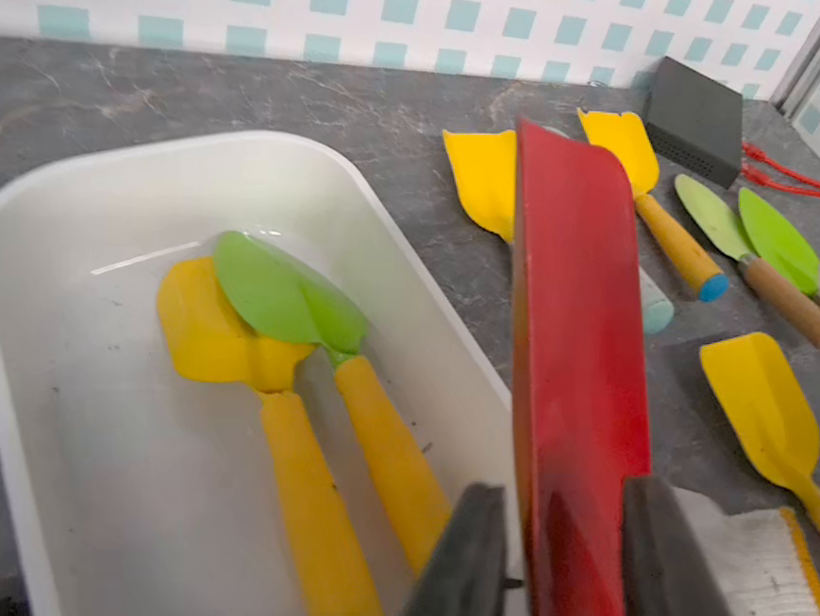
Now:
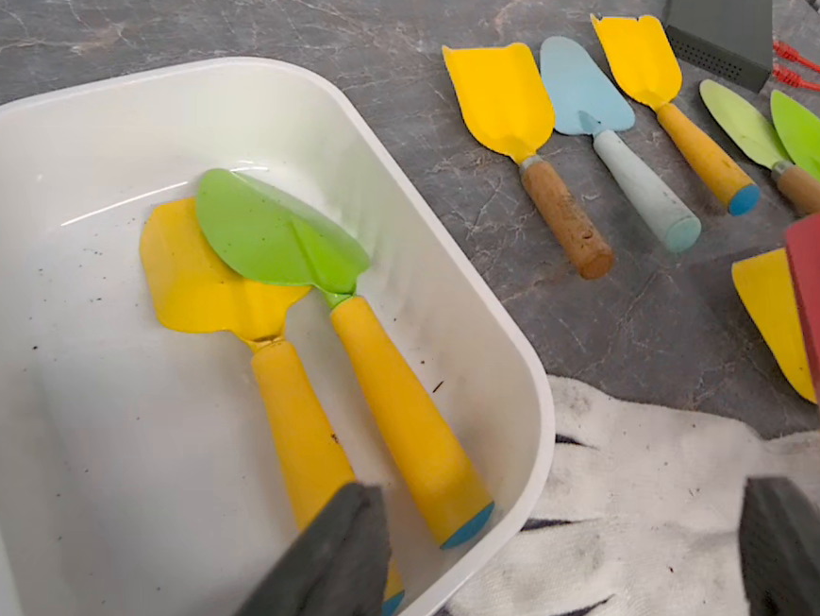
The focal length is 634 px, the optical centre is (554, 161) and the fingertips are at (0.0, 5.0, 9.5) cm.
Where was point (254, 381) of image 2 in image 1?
[262, 430]
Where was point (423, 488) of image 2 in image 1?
[413, 543]
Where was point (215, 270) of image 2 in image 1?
[231, 325]
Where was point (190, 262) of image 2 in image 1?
[206, 316]
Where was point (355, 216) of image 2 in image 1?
[356, 283]
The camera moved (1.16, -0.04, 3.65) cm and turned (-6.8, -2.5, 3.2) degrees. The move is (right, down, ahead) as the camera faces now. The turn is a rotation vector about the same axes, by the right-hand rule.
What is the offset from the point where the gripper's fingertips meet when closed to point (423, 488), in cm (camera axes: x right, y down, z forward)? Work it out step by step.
In image 1: (413, 543)
Lens distortion: small
Without the rotation = (413, 543) rotated by (6.8, 2.5, -3.2) degrees = (467, 450)
Disparity in x = 467 - 423 = 44 px
Pixels from centre = 467 - 554 = -87 px
Depth = (focal length × move right - pixels from centre × move ahead) / disparity = (634 × 1.16 - (-87) × 3.65) / 44 = (735.44 - (-317.55)) / 44 = 1052.99 / 44 = 23.9 cm
Right of the camera ≈ -5.0 cm
Down from the camera ≈ 11.6 cm
From the fingertips = (right, down, depth) - fingertips = (-5.0, 11.6, 23.9) - (0.0, 5.0, 9.5) = (-5.0, 6.6, 14.4) cm
Between the fingers? no
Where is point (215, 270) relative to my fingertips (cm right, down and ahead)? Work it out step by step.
In image 1: (231, 325)
Lens distortion: small
Without the rotation = (231, 325) rotated by (6.8, 2.5, -3.2) degrees = (280, 260)
Disparity in x = 280 - 215 = 65 px
Pixels from centre = 280 - 554 = -274 px
Depth = (focal length × move right - pixels from centre × move ahead) / disparity = (634 × 1.16 - (-274) × 3.65) / 65 = (735.44 - (-1000.1)) / 65 = 1735.54 / 65 = 26.7 cm
Right of the camera ≈ -14.3 cm
Down from the camera ≈ 4.4 cm
From the fingertips = (right, down, depth) - fingertips = (-14.3, 4.4, 26.7) - (0.0, 5.0, 9.5) = (-14.3, -0.6, 17.2) cm
Between the fingers? no
